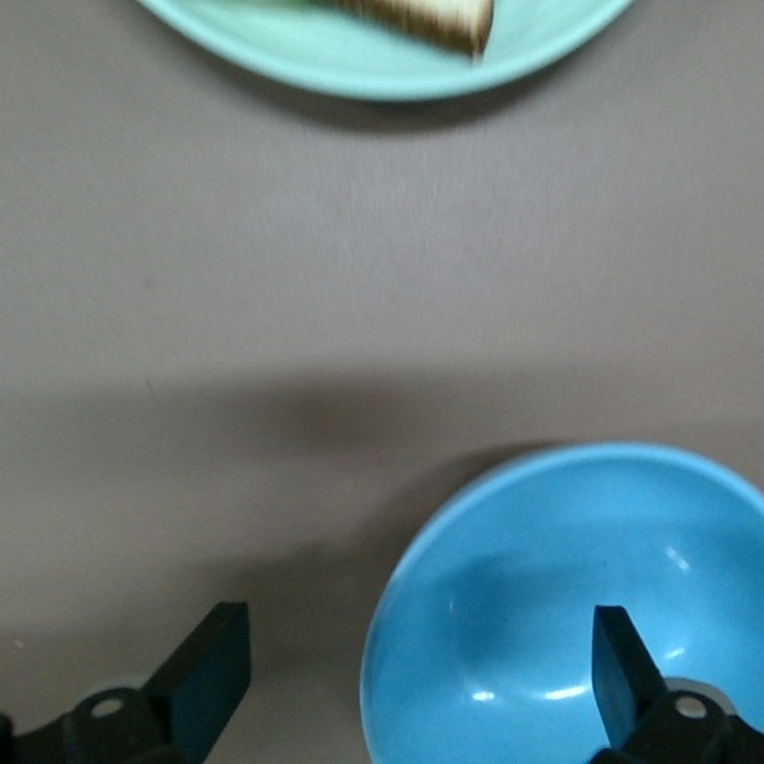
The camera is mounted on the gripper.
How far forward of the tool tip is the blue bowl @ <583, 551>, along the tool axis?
43 mm.
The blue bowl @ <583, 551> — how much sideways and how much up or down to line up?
51 mm right, 4 mm up.
